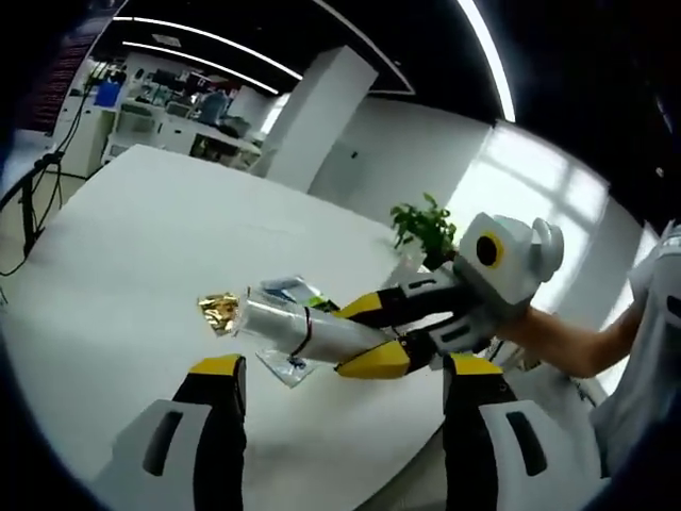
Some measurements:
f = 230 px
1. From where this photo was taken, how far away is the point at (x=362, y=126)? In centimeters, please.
334.0cm
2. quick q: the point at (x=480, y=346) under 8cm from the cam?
No
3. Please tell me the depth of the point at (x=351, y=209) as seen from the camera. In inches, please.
129.8in
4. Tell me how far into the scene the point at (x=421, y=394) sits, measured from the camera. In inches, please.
12.3in
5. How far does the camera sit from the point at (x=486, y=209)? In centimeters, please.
213.4cm
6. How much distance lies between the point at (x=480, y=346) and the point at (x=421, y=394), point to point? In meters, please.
0.241m
